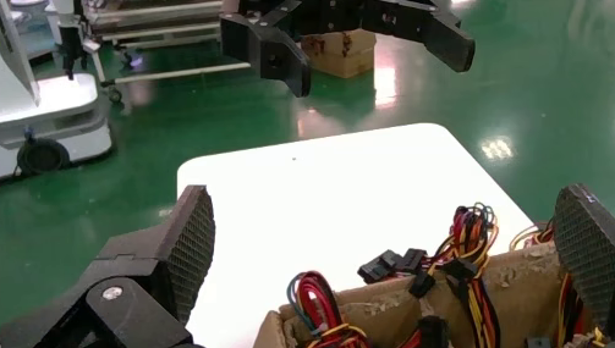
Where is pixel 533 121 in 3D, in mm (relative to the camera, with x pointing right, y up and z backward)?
(1028, 239, -2346)

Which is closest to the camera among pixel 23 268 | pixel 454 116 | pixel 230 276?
pixel 230 276

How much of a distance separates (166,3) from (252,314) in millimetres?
2610

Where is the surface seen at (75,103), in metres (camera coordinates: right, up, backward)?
(-0.969, 0.298, -2.306)

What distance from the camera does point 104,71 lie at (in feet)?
10.556

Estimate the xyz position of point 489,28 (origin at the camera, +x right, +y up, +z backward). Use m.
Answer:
(1.168, 0.932, -3.325)

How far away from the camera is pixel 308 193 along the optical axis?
0.964m

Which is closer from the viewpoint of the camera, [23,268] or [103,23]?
[23,268]

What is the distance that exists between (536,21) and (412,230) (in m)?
3.050

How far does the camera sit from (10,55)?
2.185m

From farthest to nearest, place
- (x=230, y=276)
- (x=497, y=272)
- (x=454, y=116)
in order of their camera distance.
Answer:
(x=454, y=116), (x=230, y=276), (x=497, y=272)

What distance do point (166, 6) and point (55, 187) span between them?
117.8 centimetres

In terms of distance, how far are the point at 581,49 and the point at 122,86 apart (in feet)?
8.714

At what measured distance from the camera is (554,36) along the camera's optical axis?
3145mm

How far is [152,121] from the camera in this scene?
2.755m

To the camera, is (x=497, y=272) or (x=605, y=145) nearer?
(x=497, y=272)

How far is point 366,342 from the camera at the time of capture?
38.5cm

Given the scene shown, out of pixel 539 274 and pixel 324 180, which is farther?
pixel 324 180

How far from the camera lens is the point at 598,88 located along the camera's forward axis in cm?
255.3

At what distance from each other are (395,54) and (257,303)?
2.612 m

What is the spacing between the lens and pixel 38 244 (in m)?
2.018

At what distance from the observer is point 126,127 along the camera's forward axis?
107.46 inches

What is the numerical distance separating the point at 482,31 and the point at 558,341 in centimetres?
315.7
